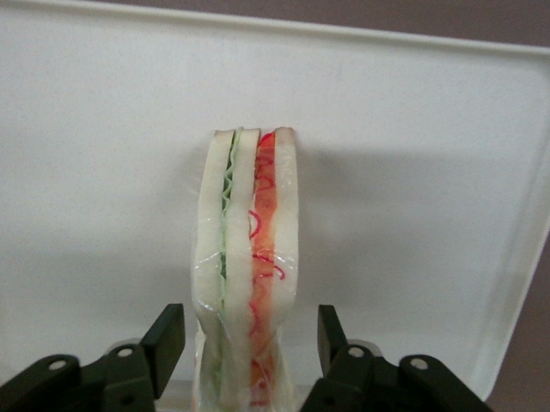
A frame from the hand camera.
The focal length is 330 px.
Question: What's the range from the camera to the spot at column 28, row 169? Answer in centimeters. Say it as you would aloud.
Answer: twenty centimetres

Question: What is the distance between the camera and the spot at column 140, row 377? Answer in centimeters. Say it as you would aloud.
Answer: ten centimetres

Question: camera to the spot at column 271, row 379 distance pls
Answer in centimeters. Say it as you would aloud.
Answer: fifteen centimetres

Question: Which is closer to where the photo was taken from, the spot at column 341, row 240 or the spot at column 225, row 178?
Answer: the spot at column 225, row 178

